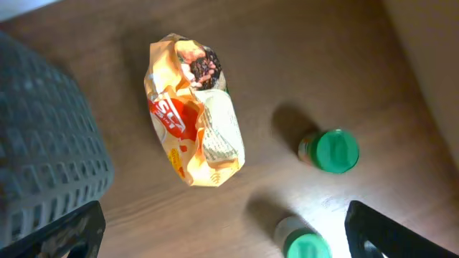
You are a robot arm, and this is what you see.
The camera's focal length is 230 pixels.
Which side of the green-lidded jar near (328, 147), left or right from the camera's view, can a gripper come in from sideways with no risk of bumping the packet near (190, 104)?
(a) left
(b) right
b
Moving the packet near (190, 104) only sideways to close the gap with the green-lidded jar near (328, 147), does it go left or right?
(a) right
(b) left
a
